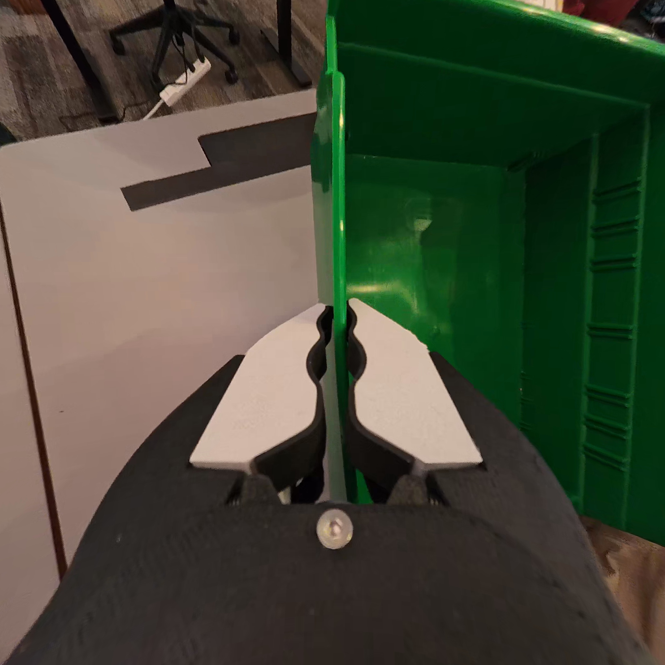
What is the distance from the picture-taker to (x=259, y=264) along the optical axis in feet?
1.299

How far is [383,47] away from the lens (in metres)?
0.140

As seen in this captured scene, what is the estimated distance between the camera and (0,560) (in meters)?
0.262

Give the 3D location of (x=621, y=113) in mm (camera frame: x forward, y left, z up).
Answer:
(178, -182, 138)

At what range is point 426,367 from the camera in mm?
88

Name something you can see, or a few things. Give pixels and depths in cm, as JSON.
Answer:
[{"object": "green bin", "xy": [459, 242], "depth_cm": 22.3}]

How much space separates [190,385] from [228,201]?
27.3cm

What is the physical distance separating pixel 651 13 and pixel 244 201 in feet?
15.075

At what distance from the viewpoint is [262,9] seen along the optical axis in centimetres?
193.5

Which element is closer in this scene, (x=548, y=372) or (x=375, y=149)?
(x=375, y=149)

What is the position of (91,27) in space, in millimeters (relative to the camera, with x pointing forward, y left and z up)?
(1630, 1363, 1730)

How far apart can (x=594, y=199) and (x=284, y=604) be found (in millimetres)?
276

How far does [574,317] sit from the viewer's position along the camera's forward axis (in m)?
0.210

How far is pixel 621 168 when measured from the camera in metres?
0.184

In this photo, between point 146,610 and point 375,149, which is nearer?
point 146,610

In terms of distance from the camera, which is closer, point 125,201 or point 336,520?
point 336,520

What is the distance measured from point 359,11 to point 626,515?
322 millimetres

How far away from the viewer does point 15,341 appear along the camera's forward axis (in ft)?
1.074
